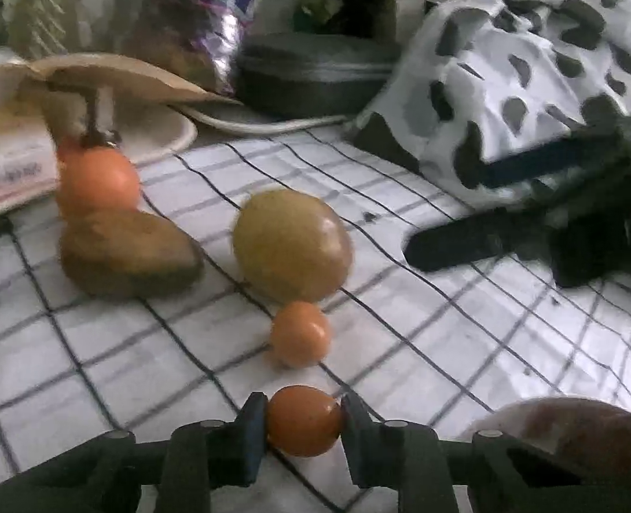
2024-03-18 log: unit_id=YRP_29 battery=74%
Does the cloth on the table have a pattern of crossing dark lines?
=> Yes, the white cloth is covered with crossing dark lines.
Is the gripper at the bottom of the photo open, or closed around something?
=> It is closed around a small round orange object.
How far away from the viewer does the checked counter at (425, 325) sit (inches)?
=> About 8.9 in
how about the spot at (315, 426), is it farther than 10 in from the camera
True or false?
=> False
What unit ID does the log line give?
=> The log line gives the unit ID as YRP_29.
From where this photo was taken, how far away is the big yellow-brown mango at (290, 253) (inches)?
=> About 7.7 in
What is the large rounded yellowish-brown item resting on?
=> It is resting on a white cloth with a dark checked pattern.
